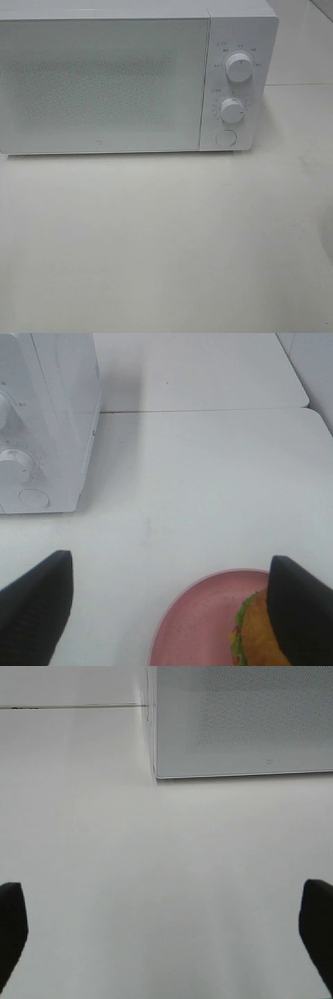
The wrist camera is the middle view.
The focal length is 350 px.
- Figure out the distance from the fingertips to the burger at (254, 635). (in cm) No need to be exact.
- Approximately 19 cm
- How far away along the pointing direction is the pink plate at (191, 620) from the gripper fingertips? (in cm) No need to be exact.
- Approximately 19 cm
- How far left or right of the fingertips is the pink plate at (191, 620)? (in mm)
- 16 mm right
